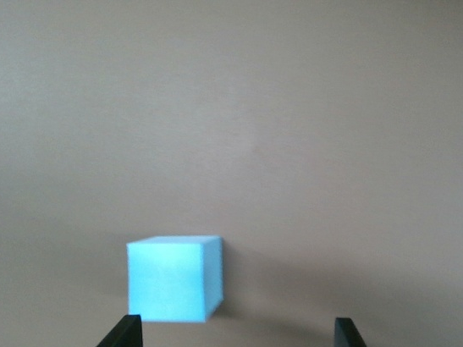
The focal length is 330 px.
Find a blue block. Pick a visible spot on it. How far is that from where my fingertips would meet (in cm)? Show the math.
Where the fingertips would meet: pixel (241, 323), depth ≈ 16.4 cm
Blue block: pixel (174, 270), depth ≈ 24.4 cm
Forward = object depth - fingertip depth = 24.4 - 16.4 = 8.0 cm
Right of the fingertips ≈ -5.5 cm
Down from the fingertips ≈ -1.1 cm
Distance = sqrt(forward^2 + right^2 + down^2) = sqrt(8.0^2 + (-5.5)^2 + (-1.1)^2) = 9.8 cm
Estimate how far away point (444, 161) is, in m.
0.287
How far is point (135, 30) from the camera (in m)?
0.306
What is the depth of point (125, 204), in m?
0.309
